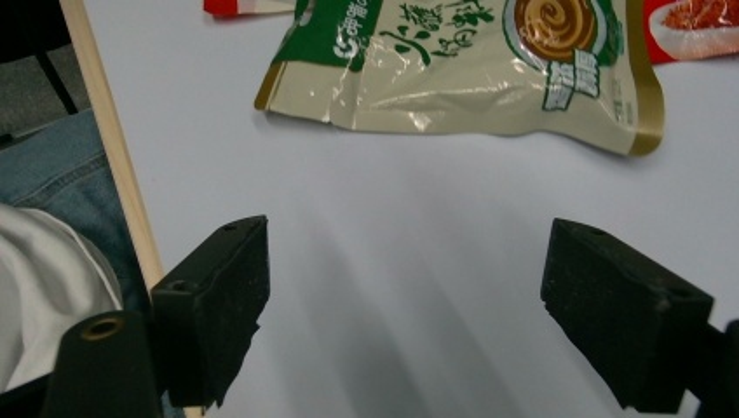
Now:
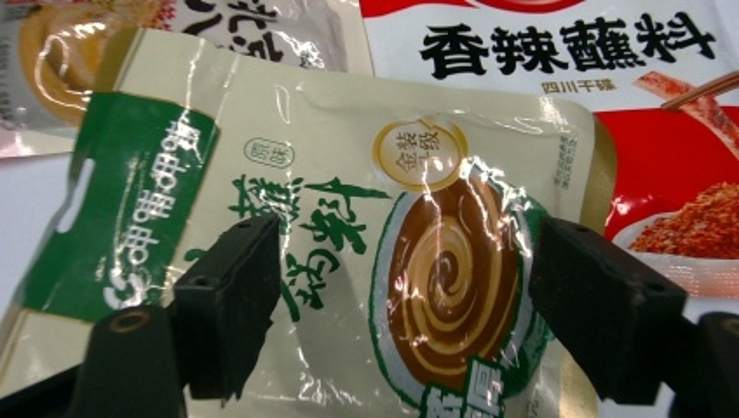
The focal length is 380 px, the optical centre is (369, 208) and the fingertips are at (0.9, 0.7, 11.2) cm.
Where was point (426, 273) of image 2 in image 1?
[538, 11]
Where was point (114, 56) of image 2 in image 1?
out of view
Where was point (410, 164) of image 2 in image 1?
out of view
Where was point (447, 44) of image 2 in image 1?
out of view
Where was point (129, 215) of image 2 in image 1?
[344, 13]
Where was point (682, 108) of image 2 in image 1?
out of view
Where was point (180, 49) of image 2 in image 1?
out of view
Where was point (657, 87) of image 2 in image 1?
out of view
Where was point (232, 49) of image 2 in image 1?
out of view
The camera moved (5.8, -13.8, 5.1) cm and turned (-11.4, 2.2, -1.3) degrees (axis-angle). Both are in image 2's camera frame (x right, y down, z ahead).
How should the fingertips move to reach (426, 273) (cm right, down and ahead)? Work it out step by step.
Same point in image 1: (538, 11)
Lens distortion: small
Without the rotation = (538, 11) rotated by (11.4, -2.2, 1.3) degrees = (548, -88)
Shift in y = -88 − 273 = -361 px
Pixels from centre = -88 − 208 = -296 px
Depth = (focal length × move down − pixels from centre × move ahead) ÷ shift = (380 × (-13.8) − (-296) × 5.1) ÷ (-361) = (-5244 − (-1509.6)) ÷ (-361) = -3734.4 ÷ (-361) = 10.3 cm
Right of the camera = (x − centre x) × depth ÷ focal length = (426 − 369) × 10.3 ÷ 380 = 1.5 cm
Down from the camera = (y − centre y) × depth ÷ focal length = (273 − 208) × 10.3 ÷ 380 = 1.8 cm
Offset = (right, down, depth) − fingertips = (1.5, 1.8, 10.3) − (0.9, 0.7, 11.2) = (0.6, 1.1, -0.9) cm
Between the fingers? yes
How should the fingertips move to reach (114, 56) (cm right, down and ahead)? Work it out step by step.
Same point in image 1: out of view, so can't triangulate
Estimated depth ≈ 13.7 cm
Right of the camera ≈ -9.3 cm
Down from the camera ≈ -5.6 cm
Offset = (right, down, depth) − fingertips = (-9.3, -5.6, 13.7) − (0.9, 0.7, 11.2) = (-10.2, -6.3, 2.5) cm
Between the fingers? no
